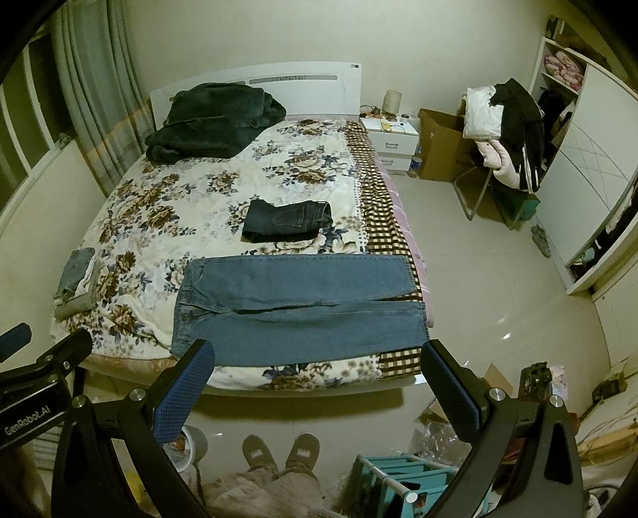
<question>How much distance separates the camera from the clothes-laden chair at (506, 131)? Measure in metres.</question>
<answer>1.023</answer>
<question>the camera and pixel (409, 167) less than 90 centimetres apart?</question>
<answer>no</answer>
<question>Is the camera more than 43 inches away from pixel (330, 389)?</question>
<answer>no</answer>
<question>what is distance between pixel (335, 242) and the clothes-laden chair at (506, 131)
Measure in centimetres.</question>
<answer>147.3</answer>
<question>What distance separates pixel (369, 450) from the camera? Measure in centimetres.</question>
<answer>79.3</answer>
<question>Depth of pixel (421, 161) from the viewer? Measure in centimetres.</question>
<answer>174.3</answer>
